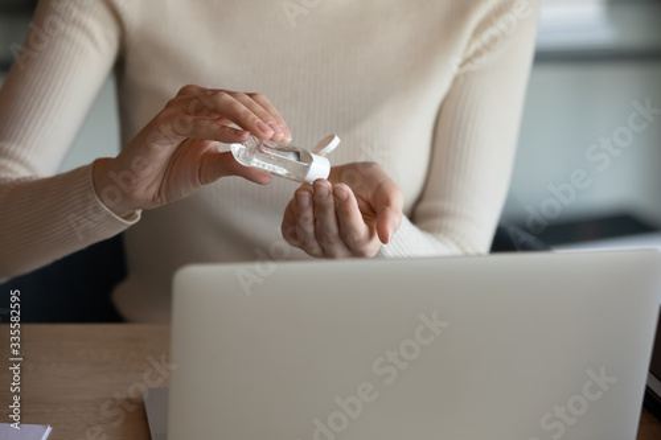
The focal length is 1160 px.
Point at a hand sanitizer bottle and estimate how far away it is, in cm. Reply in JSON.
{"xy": [287, 157], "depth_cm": 93.1}
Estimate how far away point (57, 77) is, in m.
1.136
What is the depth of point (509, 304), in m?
0.718
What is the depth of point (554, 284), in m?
0.723
